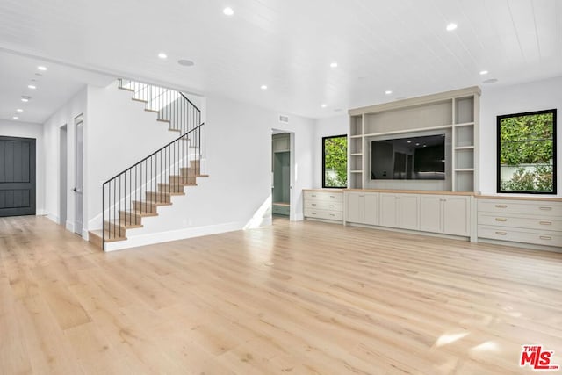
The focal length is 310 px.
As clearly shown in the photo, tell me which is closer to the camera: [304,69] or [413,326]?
[413,326]

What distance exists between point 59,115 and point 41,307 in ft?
20.4

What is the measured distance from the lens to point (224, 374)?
1816 mm

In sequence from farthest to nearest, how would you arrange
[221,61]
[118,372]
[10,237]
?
[10,237] → [221,61] → [118,372]

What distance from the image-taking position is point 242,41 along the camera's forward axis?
3.89 meters

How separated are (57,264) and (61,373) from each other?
9.15 feet

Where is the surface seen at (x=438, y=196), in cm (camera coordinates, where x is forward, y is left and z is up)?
(604, -304, -17)

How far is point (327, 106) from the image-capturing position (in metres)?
7.38

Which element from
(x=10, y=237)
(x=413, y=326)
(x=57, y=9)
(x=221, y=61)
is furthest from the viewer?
(x=10, y=237)

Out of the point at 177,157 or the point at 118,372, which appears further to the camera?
the point at 177,157

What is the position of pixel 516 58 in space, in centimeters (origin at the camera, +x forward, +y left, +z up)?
(442, -332, 182)

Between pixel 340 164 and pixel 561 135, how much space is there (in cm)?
457

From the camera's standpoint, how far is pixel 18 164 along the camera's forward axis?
9.05 metres

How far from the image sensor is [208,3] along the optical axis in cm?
305

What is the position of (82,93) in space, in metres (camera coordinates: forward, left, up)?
(5.72, 3.62, 1.72)

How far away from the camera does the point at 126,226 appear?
17.0 ft

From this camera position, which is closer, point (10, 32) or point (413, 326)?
point (413, 326)

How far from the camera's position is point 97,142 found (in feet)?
18.5

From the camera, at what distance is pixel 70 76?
5066 millimetres

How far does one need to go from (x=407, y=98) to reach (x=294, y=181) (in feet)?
11.1

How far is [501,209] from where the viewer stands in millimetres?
5340

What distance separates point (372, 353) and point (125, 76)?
5.26 m

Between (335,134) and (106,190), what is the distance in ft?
18.7
